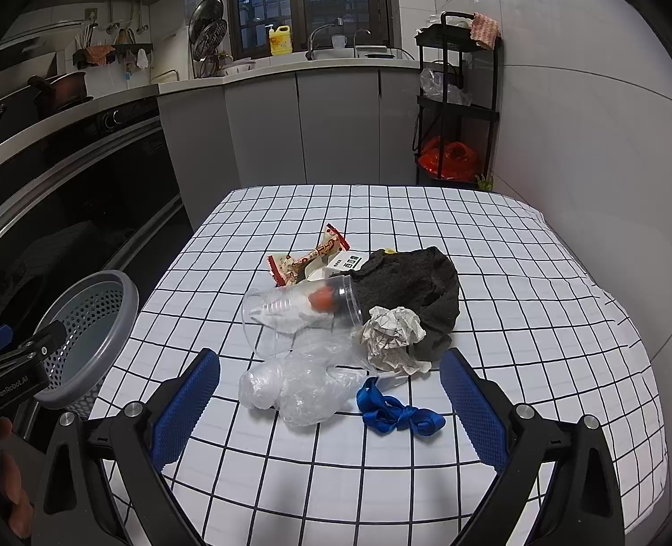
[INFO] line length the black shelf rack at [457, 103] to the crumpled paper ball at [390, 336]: 0.882 metres
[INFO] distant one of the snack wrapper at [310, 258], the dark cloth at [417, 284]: the snack wrapper
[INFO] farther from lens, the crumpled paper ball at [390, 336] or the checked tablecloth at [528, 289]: the checked tablecloth
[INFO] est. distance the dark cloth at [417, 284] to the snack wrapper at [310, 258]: 0.132 metres
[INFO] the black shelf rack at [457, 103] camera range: 0.724 metres
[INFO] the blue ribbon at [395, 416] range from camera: 0.194 metres
